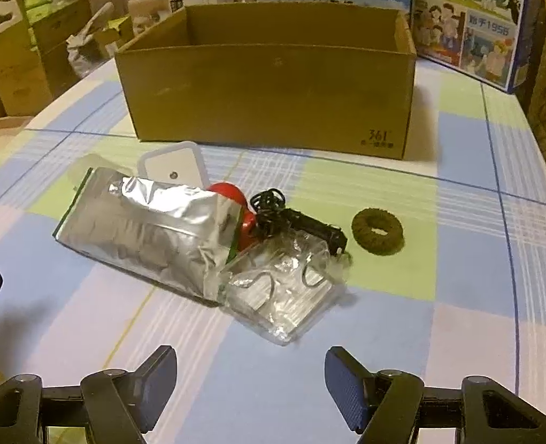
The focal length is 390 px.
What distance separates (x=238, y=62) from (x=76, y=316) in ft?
0.964

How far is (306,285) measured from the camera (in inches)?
11.43

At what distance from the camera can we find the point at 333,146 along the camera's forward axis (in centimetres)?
44.8

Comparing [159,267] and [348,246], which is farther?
[348,246]

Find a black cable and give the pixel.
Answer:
(290,215)

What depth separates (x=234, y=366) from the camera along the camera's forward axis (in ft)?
0.867

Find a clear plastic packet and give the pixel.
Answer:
(284, 296)

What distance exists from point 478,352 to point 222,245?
213mm

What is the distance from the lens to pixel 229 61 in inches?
15.64

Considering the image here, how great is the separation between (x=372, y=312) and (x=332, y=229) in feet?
0.239

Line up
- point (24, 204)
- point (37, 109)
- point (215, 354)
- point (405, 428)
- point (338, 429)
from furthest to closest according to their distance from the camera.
point (37, 109), point (24, 204), point (215, 354), point (338, 429), point (405, 428)

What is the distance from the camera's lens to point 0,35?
110.5 cm

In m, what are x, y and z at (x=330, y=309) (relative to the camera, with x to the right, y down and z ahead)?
(0.044, 0.066, 0.297)

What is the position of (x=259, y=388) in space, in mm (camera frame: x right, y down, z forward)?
(-9, 110, 251)

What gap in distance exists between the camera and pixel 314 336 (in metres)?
0.280

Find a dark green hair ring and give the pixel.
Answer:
[378,231]

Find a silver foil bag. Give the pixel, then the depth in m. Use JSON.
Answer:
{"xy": [145, 231], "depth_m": 0.312}

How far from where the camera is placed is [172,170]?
1.224 ft

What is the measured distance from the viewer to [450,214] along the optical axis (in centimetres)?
37.2

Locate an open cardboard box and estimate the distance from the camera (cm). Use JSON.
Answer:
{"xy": [268, 103], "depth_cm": 42.7}

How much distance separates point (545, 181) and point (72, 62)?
1.345 m
